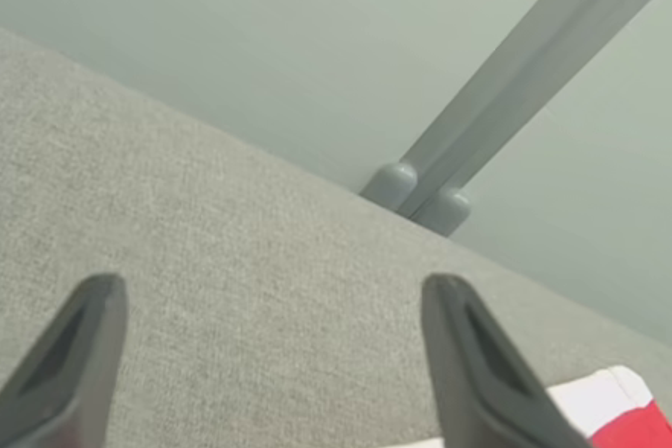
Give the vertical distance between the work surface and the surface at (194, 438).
Its height is 0.000 meters.
